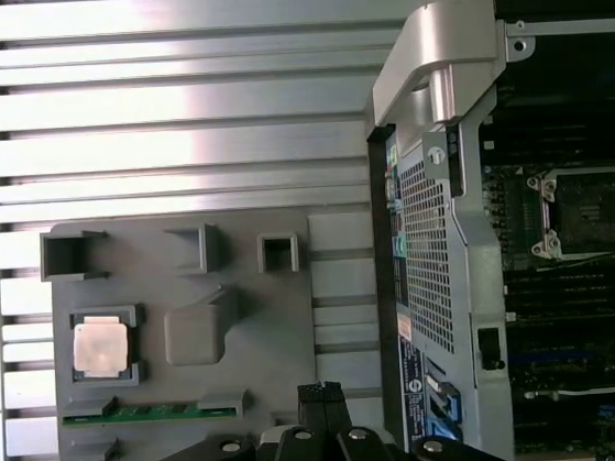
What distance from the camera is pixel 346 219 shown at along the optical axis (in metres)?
0.377

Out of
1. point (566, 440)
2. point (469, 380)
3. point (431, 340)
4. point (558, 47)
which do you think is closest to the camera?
point (469, 380)

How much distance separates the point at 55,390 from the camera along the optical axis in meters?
0.357

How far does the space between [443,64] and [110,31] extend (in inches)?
11.94

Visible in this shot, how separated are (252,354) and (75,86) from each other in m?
0.279

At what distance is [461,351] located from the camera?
22.2 cm

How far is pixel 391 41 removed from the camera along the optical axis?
0.385 metres

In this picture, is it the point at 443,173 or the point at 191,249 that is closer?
the point at 443,173

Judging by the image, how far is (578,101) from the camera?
0.362 metres

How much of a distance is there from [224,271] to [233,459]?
0.273 metres

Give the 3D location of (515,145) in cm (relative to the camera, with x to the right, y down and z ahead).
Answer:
(17.1, -7.0, 36.2)

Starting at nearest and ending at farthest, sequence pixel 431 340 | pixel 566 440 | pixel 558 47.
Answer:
pixel 558 47, pixel 431 340, pixel 566 440

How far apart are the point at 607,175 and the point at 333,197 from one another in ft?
0.740

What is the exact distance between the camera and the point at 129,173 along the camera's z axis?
0.372 metres

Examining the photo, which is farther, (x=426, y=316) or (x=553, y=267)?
(x=553, y=267)

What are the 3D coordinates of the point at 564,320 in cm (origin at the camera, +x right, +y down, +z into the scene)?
(21.1, 7.4, 36.0)

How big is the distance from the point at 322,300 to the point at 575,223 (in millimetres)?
218

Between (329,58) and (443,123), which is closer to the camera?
(443,123)

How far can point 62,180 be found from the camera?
371 mm

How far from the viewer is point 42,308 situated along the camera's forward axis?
36.6 cm

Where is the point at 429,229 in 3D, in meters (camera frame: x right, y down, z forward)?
(0.073, -0.001, 0.262)

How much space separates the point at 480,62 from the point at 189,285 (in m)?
0.269

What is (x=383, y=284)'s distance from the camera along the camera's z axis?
1.178 ft
